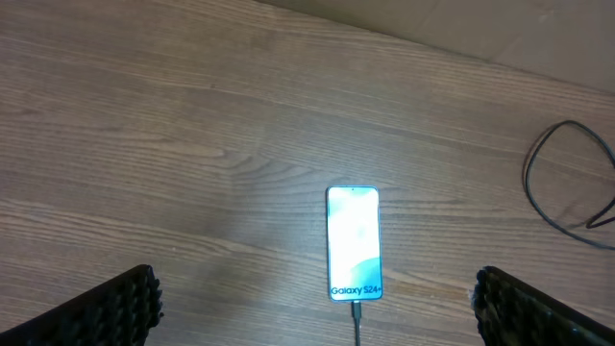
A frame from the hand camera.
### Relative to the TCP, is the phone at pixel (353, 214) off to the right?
Yes.

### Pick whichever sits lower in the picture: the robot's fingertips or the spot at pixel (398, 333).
The spot at pixel (398, 333) is lower in the picture.

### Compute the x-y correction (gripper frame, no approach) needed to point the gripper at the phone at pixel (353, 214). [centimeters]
Go 6.4 cm to the right and 17.8 cm down.

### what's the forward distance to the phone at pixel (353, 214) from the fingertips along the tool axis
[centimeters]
I'd say 30.5 cm.

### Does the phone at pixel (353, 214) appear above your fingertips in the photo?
Yes.

